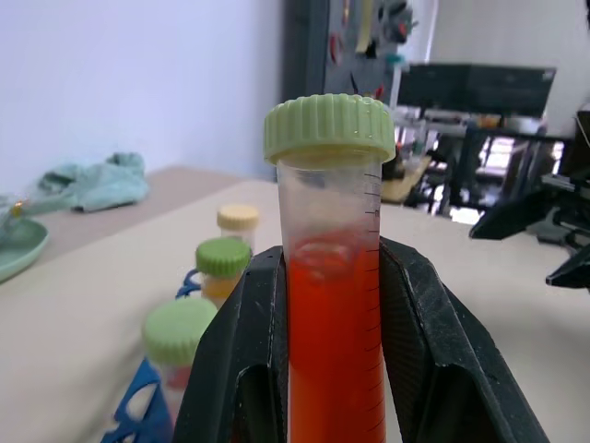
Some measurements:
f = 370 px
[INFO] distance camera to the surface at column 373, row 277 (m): 0.085
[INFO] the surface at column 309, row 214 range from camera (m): 0.082
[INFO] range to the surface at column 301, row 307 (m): 0.086
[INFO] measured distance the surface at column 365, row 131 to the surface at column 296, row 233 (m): 0.028
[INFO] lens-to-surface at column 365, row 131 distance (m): 0.078
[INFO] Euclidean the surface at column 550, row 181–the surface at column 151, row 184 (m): 0.667
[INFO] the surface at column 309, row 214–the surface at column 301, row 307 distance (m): 0.022
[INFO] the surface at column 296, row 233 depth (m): 0.085
